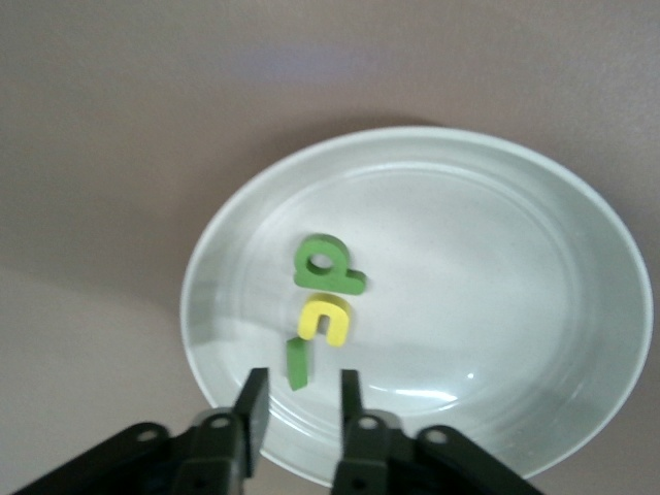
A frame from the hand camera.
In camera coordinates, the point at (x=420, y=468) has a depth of 4.1 inches.
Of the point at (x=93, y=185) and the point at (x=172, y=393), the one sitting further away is the point at (x=172, y=393).
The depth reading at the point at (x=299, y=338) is 8.0 inches.
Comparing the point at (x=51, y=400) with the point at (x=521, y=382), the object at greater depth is the point at (x=51, y=400).
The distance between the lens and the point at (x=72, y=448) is 10.6 inches.
